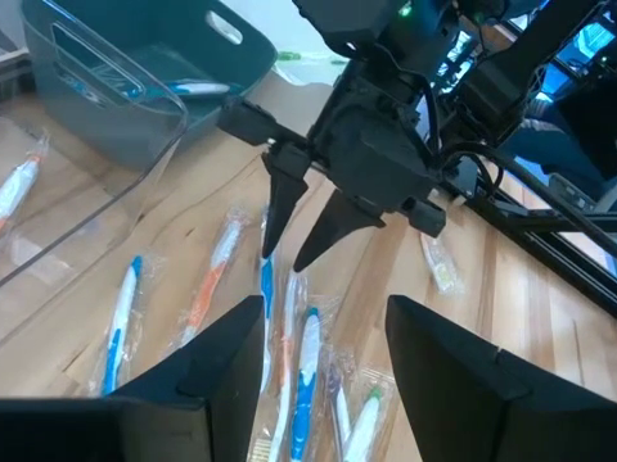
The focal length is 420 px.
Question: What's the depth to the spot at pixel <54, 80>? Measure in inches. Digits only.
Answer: 11.9

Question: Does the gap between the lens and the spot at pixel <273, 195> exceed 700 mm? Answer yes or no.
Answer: No.

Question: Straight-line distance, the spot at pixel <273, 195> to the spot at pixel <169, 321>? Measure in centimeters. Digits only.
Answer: 11.4

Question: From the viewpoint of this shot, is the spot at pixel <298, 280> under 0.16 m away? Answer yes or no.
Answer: No.

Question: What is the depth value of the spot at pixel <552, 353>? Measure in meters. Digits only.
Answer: 0.483

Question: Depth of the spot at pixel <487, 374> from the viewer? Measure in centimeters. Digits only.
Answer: 6.6

